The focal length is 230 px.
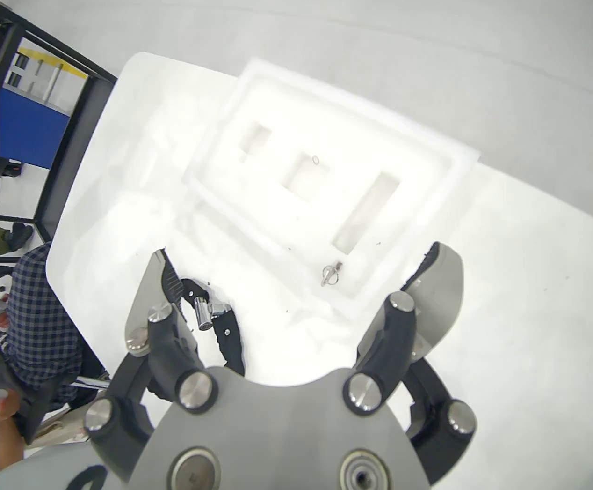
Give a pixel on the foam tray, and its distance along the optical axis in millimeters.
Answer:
[432,148], 220 millimeters

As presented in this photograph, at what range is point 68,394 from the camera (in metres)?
0.618

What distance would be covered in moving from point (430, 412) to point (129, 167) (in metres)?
0.553

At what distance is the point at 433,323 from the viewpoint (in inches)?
3.24

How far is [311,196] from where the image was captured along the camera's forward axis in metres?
0.267

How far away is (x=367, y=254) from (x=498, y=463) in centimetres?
26.2

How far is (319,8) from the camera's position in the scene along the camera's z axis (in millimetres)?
993

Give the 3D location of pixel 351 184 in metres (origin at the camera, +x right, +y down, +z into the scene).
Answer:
(0.061, -0.067, 0.251)

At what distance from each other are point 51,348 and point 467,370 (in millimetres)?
933

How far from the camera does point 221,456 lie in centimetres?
4.7

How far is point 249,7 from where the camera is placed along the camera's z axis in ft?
3.738

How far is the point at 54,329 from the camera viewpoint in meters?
0.561

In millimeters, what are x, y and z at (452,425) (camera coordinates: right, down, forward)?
(48, 55, 65)

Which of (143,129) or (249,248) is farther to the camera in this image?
(143,129)

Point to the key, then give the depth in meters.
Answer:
[330, 274], 0.251 meters

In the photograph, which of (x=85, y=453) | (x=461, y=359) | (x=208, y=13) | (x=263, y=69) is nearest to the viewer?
(x=461, y=359)

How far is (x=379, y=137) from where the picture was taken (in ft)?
0.772

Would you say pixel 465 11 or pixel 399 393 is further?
pixel 465 11

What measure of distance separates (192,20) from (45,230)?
150.8 cm
